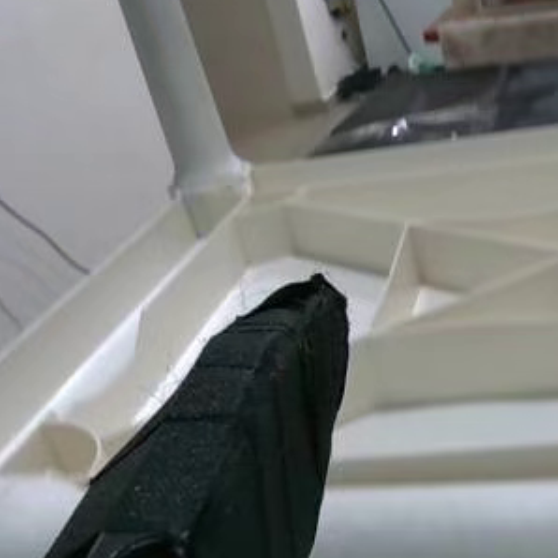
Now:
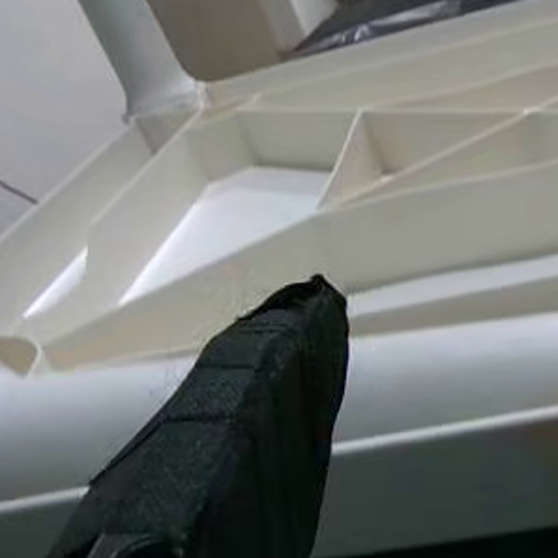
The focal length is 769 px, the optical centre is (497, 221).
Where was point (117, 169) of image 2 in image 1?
[161, 244]
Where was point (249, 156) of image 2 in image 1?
[289, 246]
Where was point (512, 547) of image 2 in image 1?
out of view
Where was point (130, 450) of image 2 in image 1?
on the gripper
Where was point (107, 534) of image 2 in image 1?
on the gripper
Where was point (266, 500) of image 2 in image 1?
on the gripper
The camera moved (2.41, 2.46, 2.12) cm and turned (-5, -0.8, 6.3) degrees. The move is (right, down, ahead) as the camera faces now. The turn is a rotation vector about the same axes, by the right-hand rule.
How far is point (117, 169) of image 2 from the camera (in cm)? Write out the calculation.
Match in image 1: (161, 244)
Lens distortion: small
Corrected for the turn = (161, 244) rotated by (5, 0.8, -6.3) degrees = (175, 213)
Parallax in x = 175 - 117 = 58 px
Pixels from centre = 175 - 497 = -322 px
Depth = (focal length * move right - pixels from centre * move ahead) / parallax = (769 * 2.41 - (-322) * 2.12) / 58 = (1853.29 - (-682.64)) / 58 = 2535.93 / 58 = 43.7 cm
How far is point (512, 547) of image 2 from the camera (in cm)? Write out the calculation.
Match in image 1: out of view, so can't triangulate
Estimated depth: about 18.0 cm
